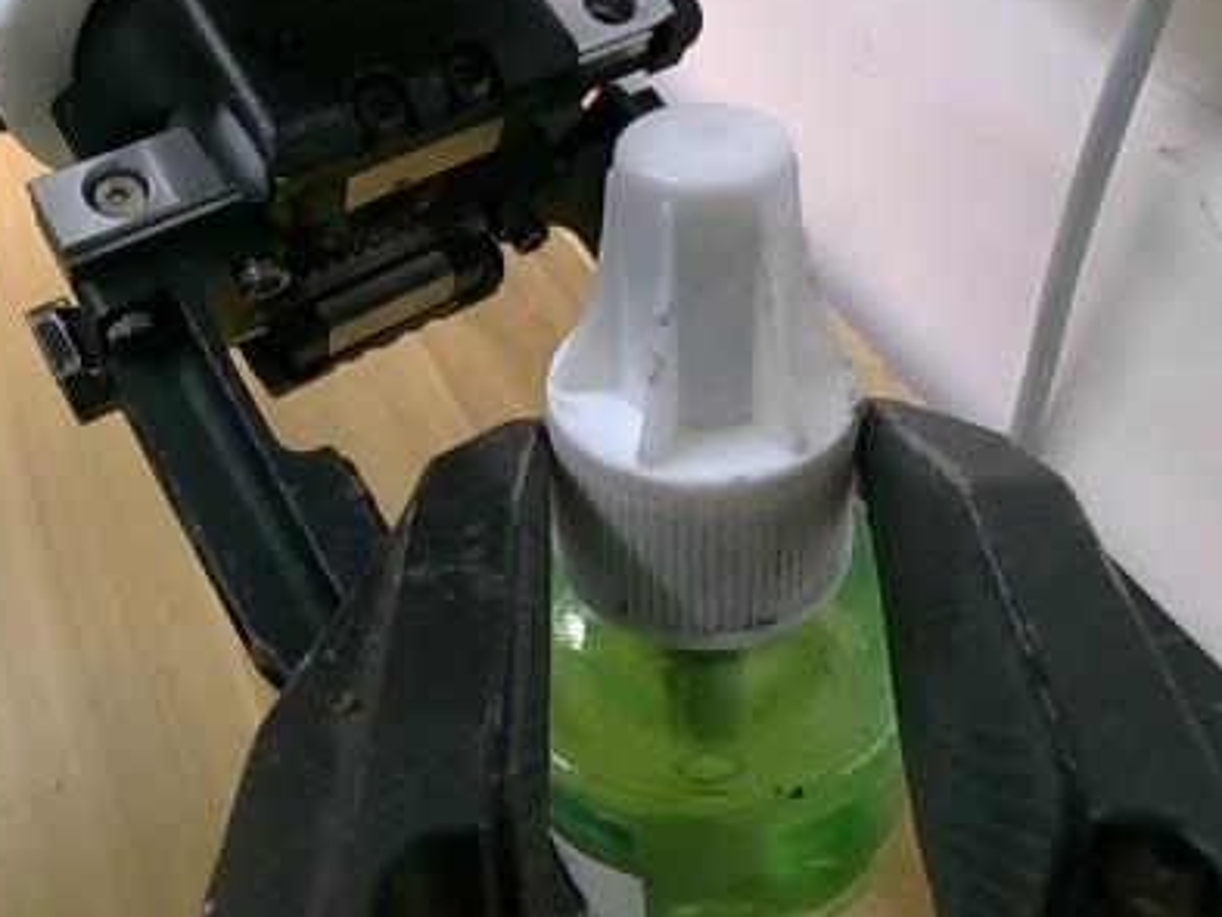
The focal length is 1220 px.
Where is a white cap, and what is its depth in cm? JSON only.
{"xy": [704, 402], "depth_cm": 9.0}
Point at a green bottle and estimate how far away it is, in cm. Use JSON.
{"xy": [722, 744], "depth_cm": 9.9}
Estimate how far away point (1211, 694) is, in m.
0.064
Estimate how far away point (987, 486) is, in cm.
7.7
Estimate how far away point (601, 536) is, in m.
0.096
